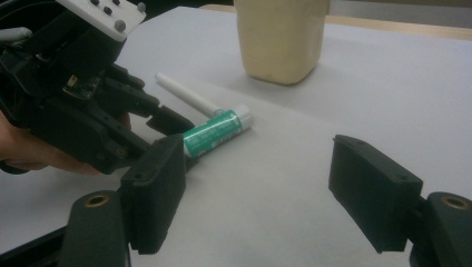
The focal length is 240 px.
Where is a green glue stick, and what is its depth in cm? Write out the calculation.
Position in the image: (226, 125)
Endpoints: (211, 119), (222, 141)
Size in pixels = sqrt((222 - 211)**2 + (141 - 119)**2) = 25 px
Real size ~ 2.3 cm
Distance = focal length * real size / size in pixels = 240 * 2.3 / 25 = 22.1 cm
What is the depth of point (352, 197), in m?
0.086
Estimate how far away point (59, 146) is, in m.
0.147
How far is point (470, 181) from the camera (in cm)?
17.6
